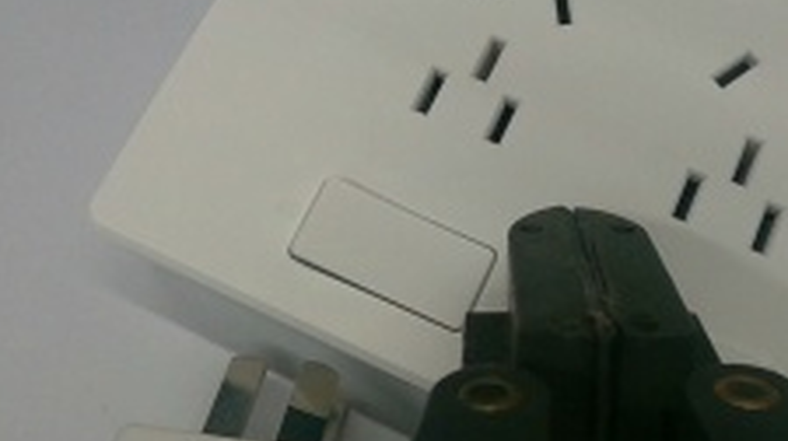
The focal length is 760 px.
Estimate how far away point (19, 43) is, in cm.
15.6
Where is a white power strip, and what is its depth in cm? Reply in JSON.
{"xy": [740, 89], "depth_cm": 12.2}
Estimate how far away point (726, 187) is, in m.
0.117
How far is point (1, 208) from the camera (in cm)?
14.6
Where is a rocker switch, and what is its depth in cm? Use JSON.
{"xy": [390, 250], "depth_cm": 11.6}
